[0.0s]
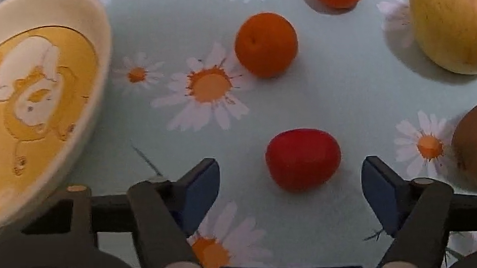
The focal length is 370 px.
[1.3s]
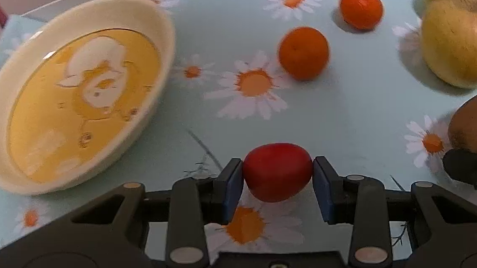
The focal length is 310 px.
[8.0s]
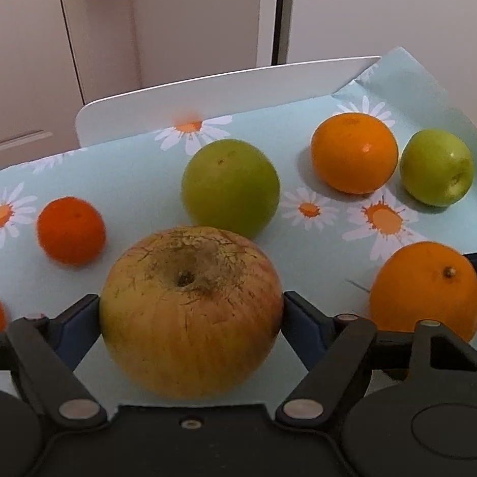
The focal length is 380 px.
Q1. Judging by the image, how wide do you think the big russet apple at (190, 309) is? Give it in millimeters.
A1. 65 mm

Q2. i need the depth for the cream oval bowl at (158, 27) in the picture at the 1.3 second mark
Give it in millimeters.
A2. 238 mm

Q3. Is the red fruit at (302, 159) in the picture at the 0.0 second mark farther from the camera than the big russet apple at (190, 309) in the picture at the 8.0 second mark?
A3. yes

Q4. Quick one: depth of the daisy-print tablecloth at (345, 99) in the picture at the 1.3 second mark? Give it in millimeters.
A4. 216 mm

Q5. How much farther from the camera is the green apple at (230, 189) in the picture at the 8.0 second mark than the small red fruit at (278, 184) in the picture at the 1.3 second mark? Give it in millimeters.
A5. 49 mm

